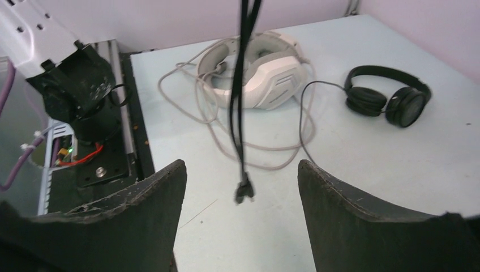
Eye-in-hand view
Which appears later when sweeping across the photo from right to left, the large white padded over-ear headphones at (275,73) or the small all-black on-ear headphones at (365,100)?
The large white padded over-ear headphones
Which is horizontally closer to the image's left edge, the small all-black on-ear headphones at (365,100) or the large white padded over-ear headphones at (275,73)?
The large white padded over-ear headphones
